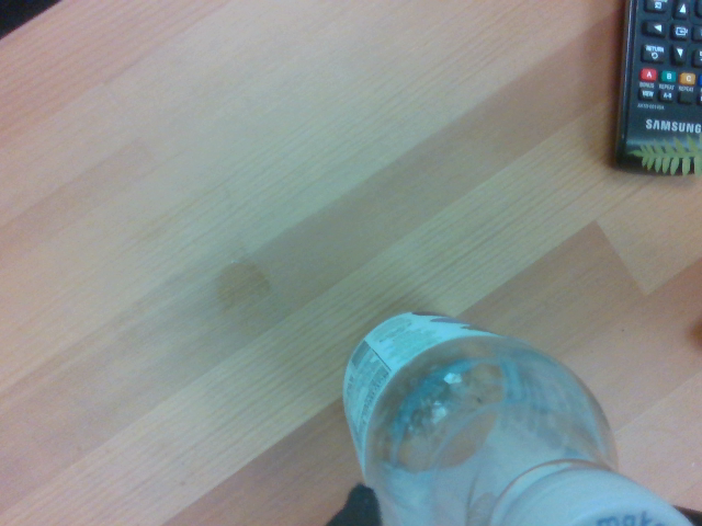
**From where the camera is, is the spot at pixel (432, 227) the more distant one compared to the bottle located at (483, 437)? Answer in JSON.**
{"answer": true}

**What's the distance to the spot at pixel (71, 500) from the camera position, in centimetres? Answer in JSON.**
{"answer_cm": 29.3}

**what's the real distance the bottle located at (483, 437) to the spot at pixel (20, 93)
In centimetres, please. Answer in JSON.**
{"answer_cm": 25.0}

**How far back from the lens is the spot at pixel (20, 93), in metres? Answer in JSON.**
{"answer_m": 0.296}

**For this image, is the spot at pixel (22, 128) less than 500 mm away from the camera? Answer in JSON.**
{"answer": true}

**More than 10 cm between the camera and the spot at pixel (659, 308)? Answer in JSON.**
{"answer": true}

